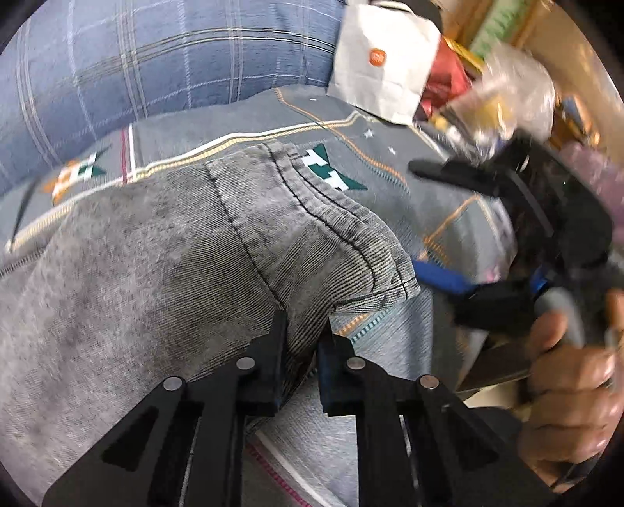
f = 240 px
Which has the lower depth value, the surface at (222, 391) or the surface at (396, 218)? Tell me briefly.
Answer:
Should be the surface at (222, 391).
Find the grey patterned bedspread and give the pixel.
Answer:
(390, 167)
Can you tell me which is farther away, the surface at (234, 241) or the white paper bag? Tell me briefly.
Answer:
The white paper bag, it's more distant.
